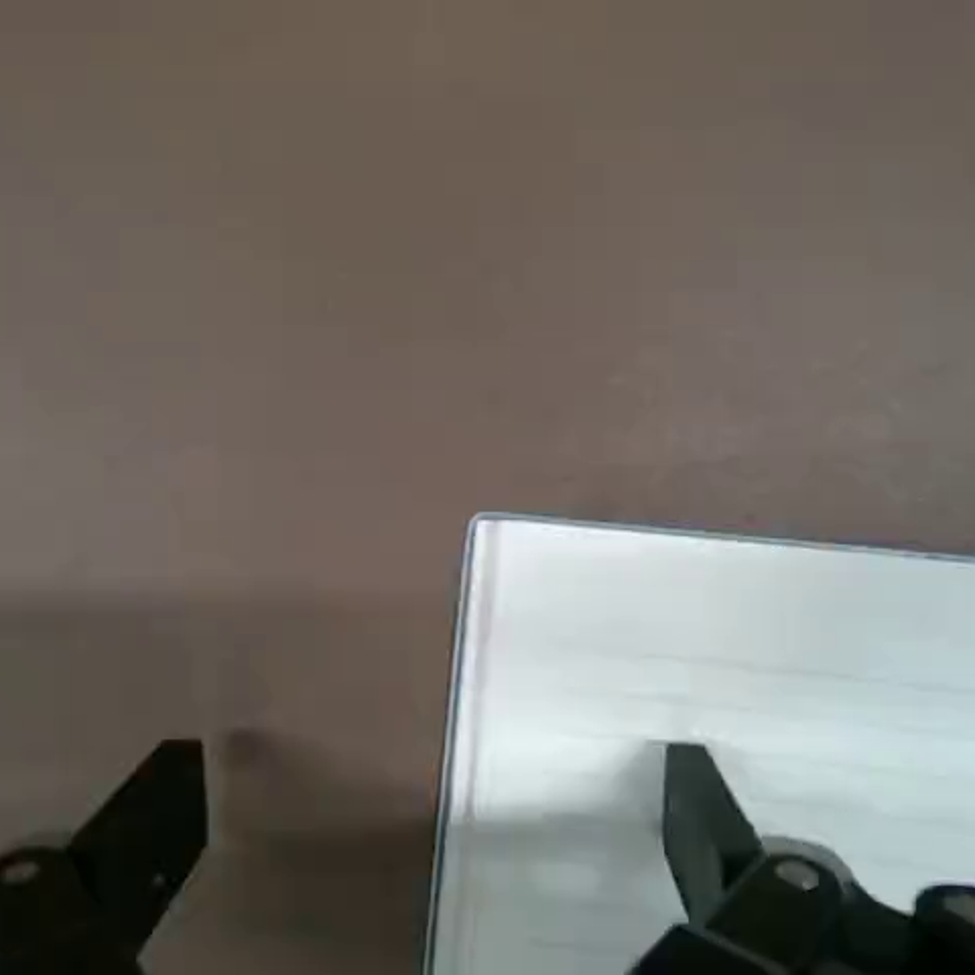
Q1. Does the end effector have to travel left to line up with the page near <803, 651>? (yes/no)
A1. No.

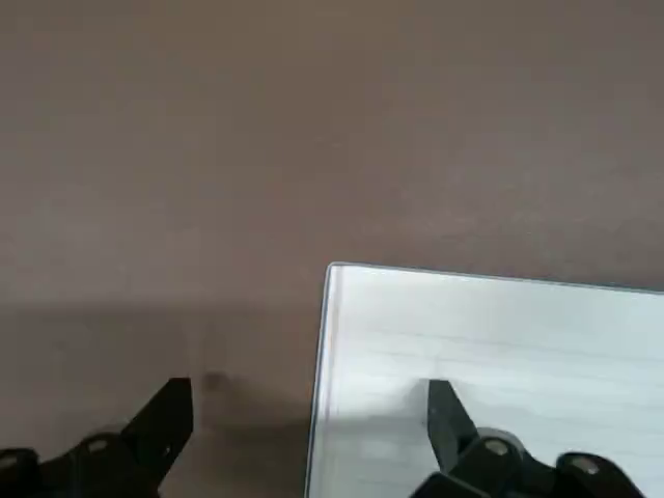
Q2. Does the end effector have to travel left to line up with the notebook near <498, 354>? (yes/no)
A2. No.

